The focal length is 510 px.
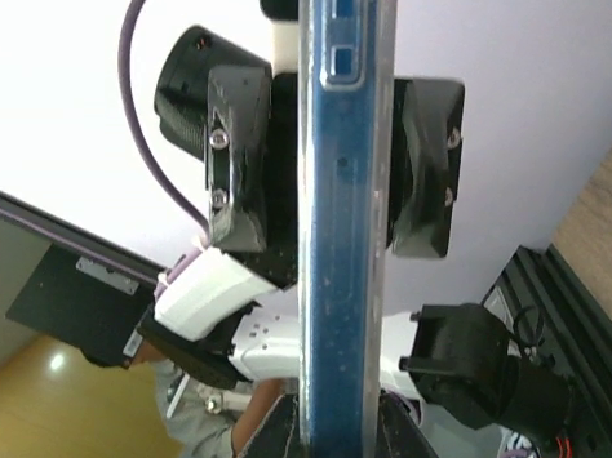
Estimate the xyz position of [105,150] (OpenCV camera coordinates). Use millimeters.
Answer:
(-288, -113, 739)

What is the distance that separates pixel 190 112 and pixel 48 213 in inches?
24.73

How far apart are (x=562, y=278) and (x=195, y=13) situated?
536 millimetres

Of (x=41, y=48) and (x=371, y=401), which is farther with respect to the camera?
(x=41, y=48)

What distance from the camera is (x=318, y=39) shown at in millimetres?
61

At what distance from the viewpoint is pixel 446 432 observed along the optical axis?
65.0 centimetres

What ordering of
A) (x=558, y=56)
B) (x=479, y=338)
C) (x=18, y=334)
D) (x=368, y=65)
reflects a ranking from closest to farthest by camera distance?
(x=368, y=65) < (x=479, y=338) < (x=558, y=56) < (x=18, y=334)

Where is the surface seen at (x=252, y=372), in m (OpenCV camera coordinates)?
(-0.054, 0.146, 0.511)

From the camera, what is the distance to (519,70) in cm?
61.9

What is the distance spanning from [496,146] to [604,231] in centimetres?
19.6

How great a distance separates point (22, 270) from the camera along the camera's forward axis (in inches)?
131.60

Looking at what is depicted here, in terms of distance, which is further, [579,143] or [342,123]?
[579,143]

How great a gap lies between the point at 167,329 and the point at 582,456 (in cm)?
38.2

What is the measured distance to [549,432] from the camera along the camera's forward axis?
40.8cm

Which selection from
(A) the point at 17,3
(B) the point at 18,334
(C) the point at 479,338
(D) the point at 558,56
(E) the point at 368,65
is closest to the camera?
(E) the point at 368,65

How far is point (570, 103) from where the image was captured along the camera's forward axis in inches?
24.45

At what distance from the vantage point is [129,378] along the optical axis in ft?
11.551

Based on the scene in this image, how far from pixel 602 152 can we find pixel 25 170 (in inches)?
32.23

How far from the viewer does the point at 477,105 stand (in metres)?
0.643

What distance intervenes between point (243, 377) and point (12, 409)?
3426 mm

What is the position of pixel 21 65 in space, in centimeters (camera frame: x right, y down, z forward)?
(-38.7, -22.3, 70.5)

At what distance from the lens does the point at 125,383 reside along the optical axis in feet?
11.469

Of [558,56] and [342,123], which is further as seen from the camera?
[558,56]
